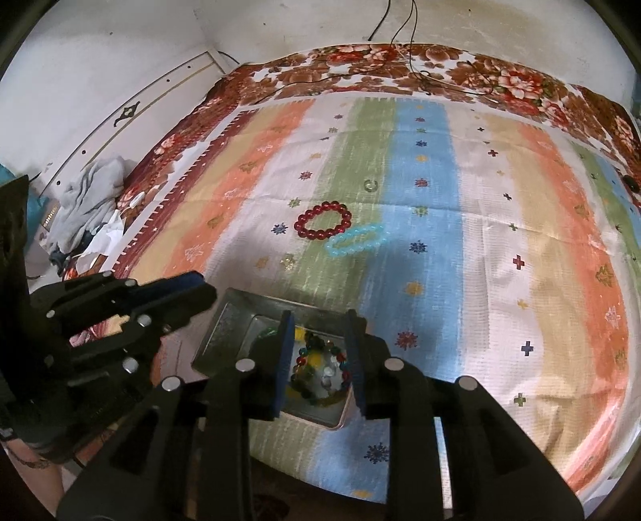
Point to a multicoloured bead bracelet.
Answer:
(316, 360)

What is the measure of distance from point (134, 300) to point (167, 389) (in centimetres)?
7.7

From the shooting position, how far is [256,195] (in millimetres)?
400

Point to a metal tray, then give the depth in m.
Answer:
(224, 325), 0.226 m

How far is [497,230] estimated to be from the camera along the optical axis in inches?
10.55

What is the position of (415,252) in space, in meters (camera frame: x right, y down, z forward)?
(0.115, -0.008, 0.282)

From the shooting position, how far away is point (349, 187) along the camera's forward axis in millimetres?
367

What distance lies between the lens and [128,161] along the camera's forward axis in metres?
0.658

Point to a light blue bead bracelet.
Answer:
(355,240)

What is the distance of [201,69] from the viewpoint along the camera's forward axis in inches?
32.44

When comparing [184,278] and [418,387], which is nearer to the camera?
[418,387]

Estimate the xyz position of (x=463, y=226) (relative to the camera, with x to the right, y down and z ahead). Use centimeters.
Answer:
(18.9, -4.4, 28.5)

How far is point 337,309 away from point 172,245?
315 millimetres

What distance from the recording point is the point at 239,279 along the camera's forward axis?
312 millimetres

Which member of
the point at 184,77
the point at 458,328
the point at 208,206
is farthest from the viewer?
the point at 184,77

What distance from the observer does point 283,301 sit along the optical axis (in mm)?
214

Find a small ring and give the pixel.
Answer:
(371, 184)

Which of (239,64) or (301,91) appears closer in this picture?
(301,91)

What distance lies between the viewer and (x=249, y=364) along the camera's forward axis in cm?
7.9

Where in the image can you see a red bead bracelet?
(323, 221)

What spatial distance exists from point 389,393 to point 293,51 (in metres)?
1.273

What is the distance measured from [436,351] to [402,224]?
0.167m
